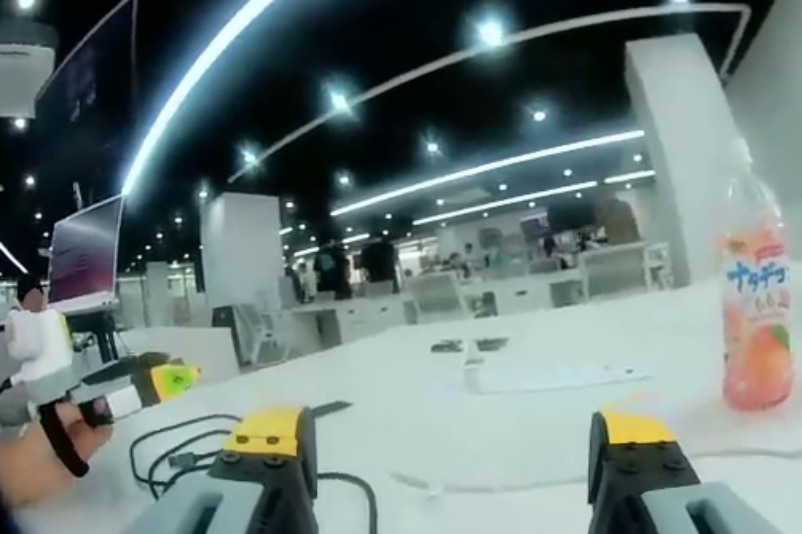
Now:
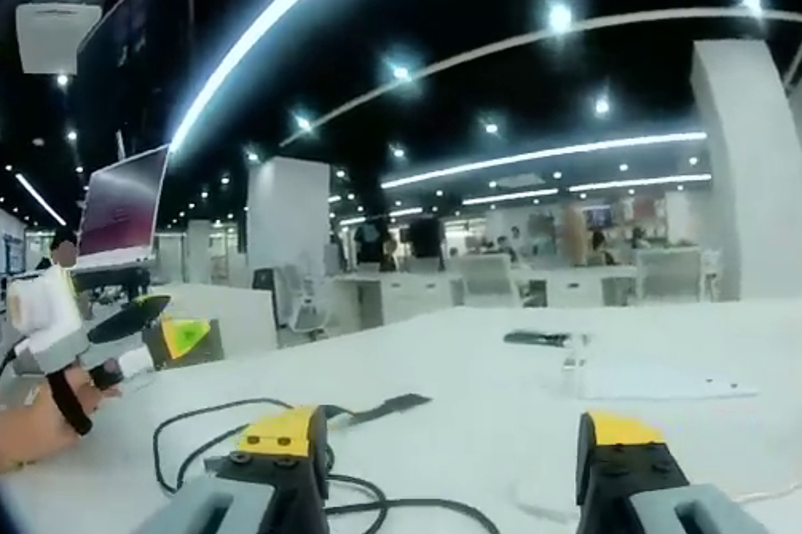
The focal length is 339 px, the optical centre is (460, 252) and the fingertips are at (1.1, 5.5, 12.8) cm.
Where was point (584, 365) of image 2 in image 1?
[481, 364]
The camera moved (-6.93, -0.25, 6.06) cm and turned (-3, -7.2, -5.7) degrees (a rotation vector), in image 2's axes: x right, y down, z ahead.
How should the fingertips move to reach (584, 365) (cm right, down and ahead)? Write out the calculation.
In image 1: (481, 364)
Lens distortion: too large to triangulate
Depth: about 32.8 cm
Right of the camera: about 13.1 cm
Down from the camera: about 12.0 cm
From the fingertips = (right, down, depth) - fingertips = (13.1, 12.0, 32.8) - (1.1, 5.5, 12.8) = (12.0, 6.5, 20.0) cm
Between the fingers? no
